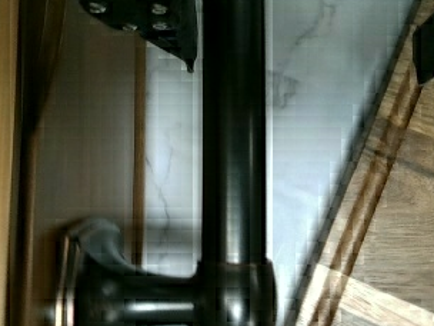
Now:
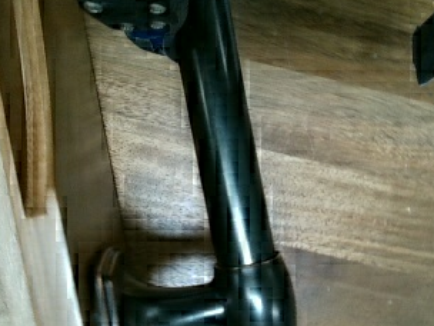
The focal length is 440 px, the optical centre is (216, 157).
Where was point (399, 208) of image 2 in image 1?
out of view
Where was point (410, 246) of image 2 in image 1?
out of view
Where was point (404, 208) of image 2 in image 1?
out of view
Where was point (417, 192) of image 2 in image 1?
out of view
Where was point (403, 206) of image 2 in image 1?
out of view
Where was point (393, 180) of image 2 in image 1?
out of view
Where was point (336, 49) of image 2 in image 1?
out of view
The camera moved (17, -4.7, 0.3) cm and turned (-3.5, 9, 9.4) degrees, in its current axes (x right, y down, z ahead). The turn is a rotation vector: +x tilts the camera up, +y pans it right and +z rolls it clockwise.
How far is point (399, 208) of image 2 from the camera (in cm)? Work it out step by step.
Match in image 1: out of view, so can't triangulate
Depth by eye ≈ 22.5 cm
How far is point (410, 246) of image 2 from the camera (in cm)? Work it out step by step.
Match in image 1: out of view, so can't triangulate
Depth by eye ≈ 22.5 cm
